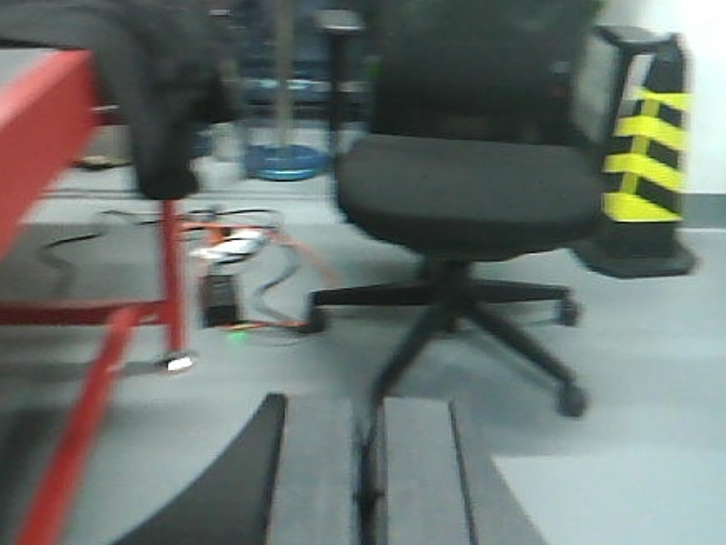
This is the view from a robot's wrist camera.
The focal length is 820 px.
Question: What is the distance between the camera and the spot at [233, 529]?
Answer: In camera coordinates, the spot at [233, 529] has a depth of 0.09 m.

Question: please estimate depth for the spot at [405, 27]
Answer: From the viewpoint of this photo, the spot at [405, 27] is 1.67 m away.

Question: Tell me which of the spot at [593, 514] and the spot at [671, 152] sits nearer to the lens.
Answer: Of the spot at [593, 514] and the spot at [671, 152], the shallower in depth is the spot at [593, 514].

Question: distance camera the spot at [250, 349]
Answer: The estimated depth of the spot at [250, 349] from the camera is 1.78 m.

Question: How much distance separates the camera from the spot at [377, 169]?
Answer: The spot at [377, 169] lies at roughly 1.51 m from the camera.

